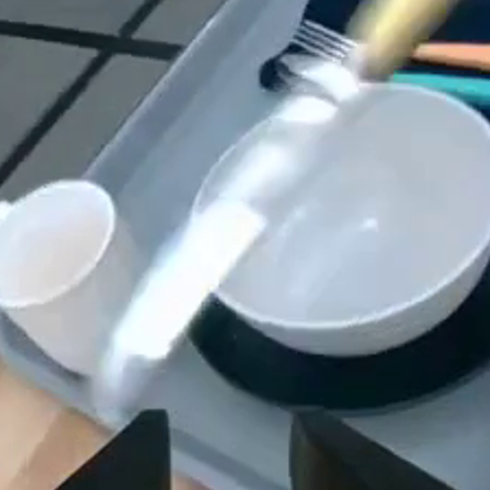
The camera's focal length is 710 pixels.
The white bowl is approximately 0.142 m in width.
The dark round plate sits 0.367 m from the camera.
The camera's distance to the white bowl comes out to 0.392 m.
